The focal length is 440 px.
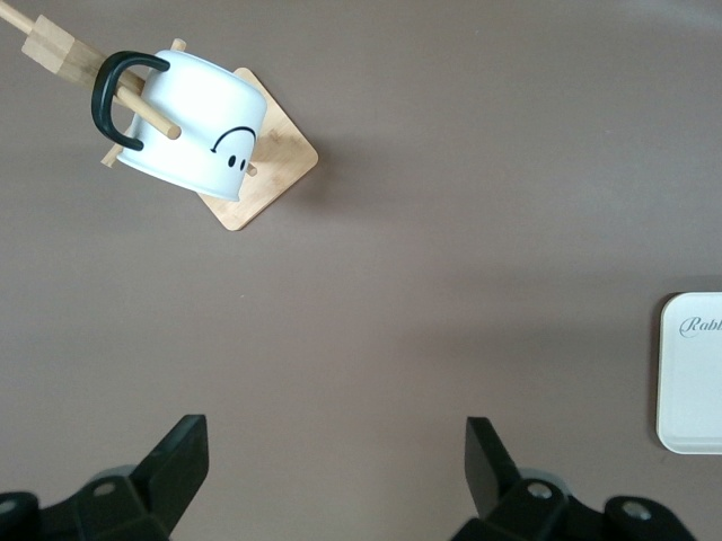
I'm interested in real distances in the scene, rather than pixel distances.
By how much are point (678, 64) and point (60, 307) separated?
0.898m

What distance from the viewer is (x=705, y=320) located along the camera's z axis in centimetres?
57.6

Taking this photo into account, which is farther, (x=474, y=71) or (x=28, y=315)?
(x=28, y=315)

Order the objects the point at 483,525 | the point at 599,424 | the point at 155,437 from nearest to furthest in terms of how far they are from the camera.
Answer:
the point at 483,525 → the point at 599,424 → the point at 155,437

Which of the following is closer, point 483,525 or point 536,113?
point 483,525

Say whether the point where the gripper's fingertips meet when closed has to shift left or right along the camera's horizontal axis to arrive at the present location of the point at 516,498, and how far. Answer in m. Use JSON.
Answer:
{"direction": "right", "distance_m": 0.046}

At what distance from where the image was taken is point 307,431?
62.4 centimetres

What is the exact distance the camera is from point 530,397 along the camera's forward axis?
601 millimetres

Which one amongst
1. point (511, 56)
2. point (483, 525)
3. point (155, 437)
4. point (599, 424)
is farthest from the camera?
point (155, 437)

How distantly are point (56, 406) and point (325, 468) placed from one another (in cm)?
40.9

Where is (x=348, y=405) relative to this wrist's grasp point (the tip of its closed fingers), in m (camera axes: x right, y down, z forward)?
(-0.013, 0.122, 0.453)

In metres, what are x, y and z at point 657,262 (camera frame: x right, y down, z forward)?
(0.388, -0.017, 0.574)

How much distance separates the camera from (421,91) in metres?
0.571

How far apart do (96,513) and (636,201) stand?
0.647 metres

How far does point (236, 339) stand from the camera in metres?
0.617

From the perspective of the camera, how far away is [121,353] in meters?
0.629

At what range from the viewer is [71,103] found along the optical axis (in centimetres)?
59.9

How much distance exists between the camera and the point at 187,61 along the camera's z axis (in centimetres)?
29.0

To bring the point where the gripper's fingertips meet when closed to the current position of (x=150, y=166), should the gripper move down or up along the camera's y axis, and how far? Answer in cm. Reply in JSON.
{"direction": "up", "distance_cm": 13.7}

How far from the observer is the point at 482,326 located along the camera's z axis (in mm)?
596

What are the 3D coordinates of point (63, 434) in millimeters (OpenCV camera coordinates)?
(-449, 238, 646)

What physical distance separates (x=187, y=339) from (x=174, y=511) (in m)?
0.536

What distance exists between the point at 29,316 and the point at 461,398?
0.634 meters

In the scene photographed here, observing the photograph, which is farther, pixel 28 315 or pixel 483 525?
pixel 28 315

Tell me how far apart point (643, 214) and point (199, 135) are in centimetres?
55.1

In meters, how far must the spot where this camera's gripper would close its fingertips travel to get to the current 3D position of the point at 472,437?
0.051

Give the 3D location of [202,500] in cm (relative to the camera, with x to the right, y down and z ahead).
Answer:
(-24.1, 33.6, 64.4)
